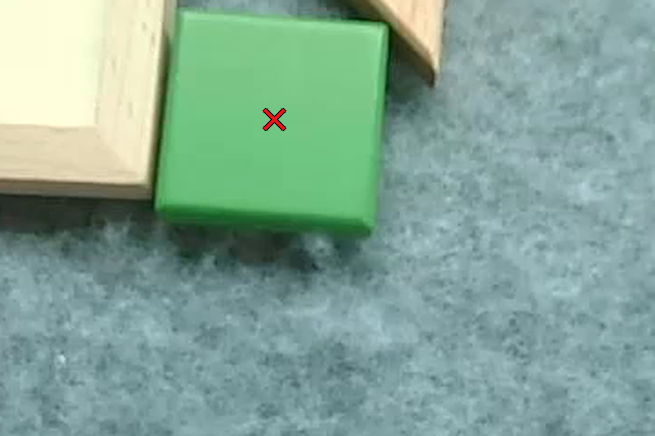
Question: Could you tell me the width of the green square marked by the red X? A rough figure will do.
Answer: 4cm

